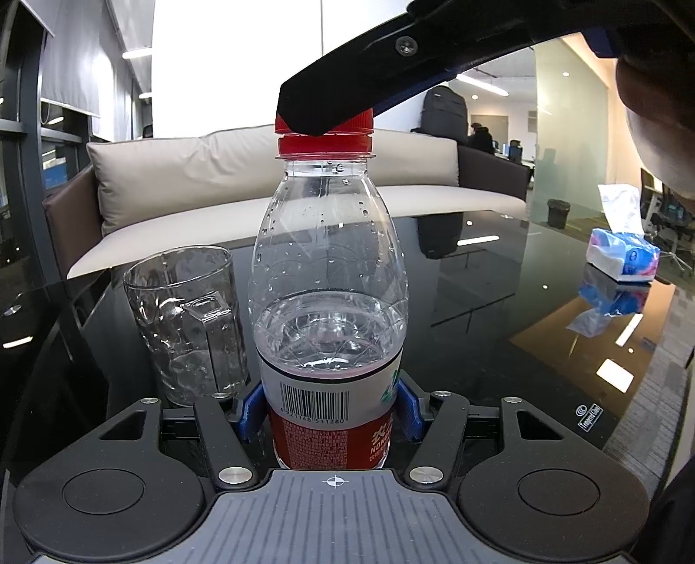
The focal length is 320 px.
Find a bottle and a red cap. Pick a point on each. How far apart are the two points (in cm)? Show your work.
Bottle: pixel (329, 280), depth ≈ 9.2 cm
Red cap: pixel (348, 139), depth ≈ 8.6 cm
Offset across the image ≈ 4.2 cm
Depth offset = 9.2 − 8.6 = 0.6 cm
Distance = √(offset across the image² + depth offset²) = √(4.2² + 0.6²) = 4.2 cm
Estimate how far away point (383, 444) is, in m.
0.122
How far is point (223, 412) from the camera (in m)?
0.087
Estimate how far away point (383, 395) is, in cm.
10.6
